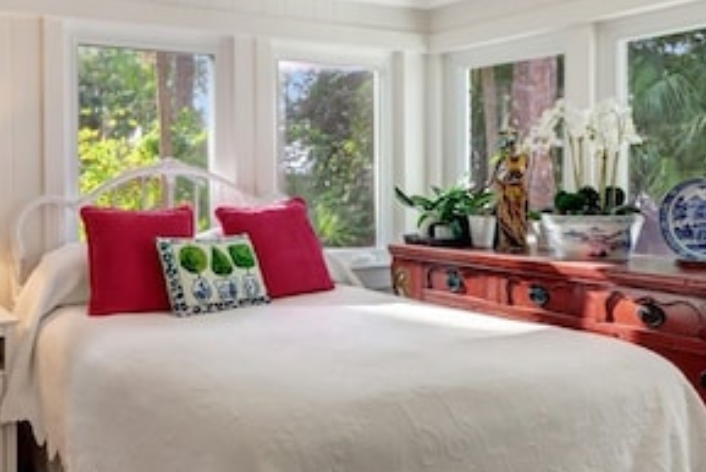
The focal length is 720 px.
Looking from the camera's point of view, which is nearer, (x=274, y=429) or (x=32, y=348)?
(x=274, y=429)

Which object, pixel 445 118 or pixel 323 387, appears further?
pixel 445 118

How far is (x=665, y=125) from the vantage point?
3444 millimetres

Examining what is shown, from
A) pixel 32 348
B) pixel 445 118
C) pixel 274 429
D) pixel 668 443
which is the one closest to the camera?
pixel 274 429

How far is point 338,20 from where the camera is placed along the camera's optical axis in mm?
3977

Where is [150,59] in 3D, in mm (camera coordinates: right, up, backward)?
(-1024, 886, -3428)

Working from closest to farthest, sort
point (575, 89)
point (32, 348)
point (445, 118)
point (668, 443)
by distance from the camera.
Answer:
1. point (668, 443)
2. point (32, 348)
3. point (575, 89)
4. point (445, 118)

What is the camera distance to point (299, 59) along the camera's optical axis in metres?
3.94

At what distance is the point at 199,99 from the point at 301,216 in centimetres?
93

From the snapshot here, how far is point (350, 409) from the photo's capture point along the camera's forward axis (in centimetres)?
159

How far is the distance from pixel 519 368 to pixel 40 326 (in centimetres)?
171

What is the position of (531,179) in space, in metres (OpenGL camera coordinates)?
(0.88, 0.30, -3.95)

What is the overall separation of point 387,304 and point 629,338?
82cm

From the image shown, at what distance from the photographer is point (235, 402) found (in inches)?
62.5

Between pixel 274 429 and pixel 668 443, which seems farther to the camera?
pixel 668 443

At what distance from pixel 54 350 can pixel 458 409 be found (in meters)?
1.42

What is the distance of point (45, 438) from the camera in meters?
2.42

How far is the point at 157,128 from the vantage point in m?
3.45

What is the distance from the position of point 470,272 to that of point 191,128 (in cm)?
152

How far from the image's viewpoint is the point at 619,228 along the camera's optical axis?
10.1 ft

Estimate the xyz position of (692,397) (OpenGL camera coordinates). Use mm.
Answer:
(874, -420, -2161)

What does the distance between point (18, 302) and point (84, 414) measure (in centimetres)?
101

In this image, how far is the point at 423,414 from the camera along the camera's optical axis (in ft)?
5.42
